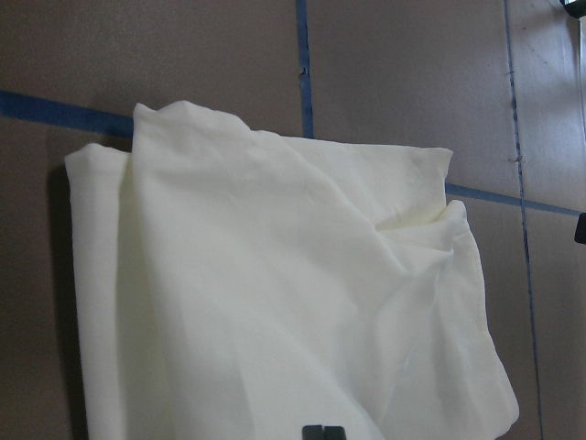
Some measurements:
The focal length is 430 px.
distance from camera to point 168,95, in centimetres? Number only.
20.6
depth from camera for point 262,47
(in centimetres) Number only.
25.3
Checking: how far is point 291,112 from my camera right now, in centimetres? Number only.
26.5
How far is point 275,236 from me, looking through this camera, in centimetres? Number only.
23.2
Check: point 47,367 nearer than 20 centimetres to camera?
Yes.
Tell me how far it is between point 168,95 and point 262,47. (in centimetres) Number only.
7.6
